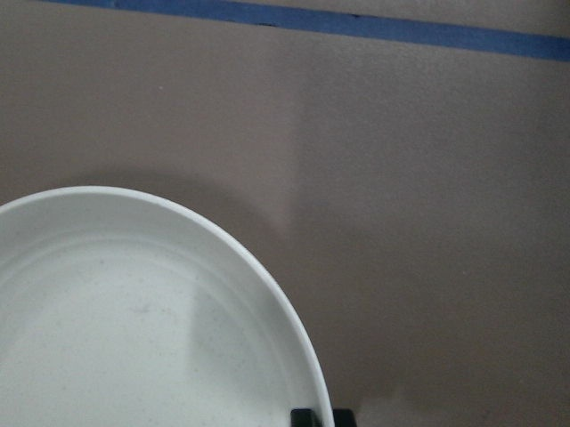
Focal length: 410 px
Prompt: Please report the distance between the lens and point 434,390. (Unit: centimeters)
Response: 16.5 centimeters.

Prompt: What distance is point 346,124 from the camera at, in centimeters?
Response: 17.9 centimeters.

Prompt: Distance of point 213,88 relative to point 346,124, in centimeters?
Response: 6.3 centimeters.

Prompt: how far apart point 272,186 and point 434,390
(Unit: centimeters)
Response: 10.7 centimeters.

